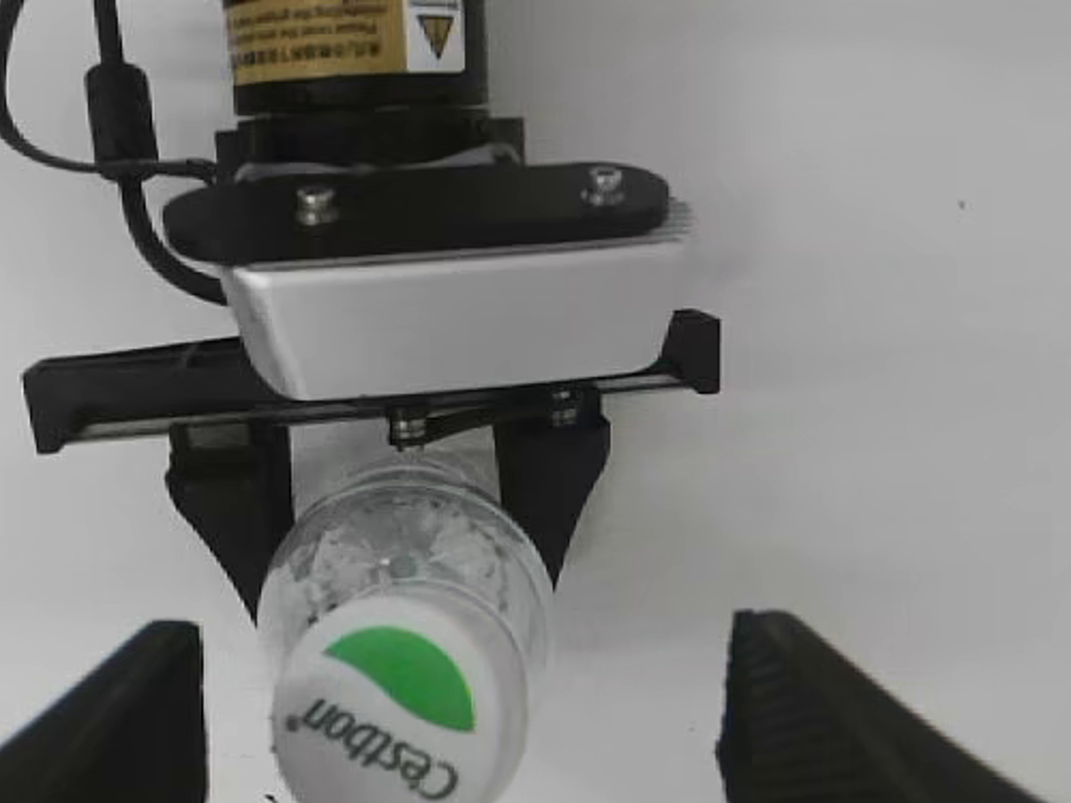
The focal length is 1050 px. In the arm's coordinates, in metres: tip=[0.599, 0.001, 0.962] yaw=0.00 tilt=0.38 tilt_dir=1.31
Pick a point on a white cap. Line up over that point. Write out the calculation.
White cap: at (403, 726)
Where the gripper would land: (457, 662)
Offset right in the image: about -0.007 m
Offset up in the image: about -0.008 m
Image right, in the arm's axes = (cos(yaw), sin(yaw)) = (cos(0.00), sin(0.00)) = (1.000, 0.000)
Image up, in the arm's axes = (-sin(yaw), cos(yaw)) = (0.000, 1.000)
Move = offset right * image right + offset up * image up = -0.007 * (1.000, 0.000) + (-0.008) * (0.000, 1.000) = (-0.007, -0.008) m
Target = tip + move = (0.599, 0.001) + (-0.007, -0.008) = (0.592, -0.007) m
Distance to move = sqrt((-0.007)^2 + (-0.008)^2) = 0.011 m
Lined up already (within 0.02 m)? 0.011 < 0.02, so yes
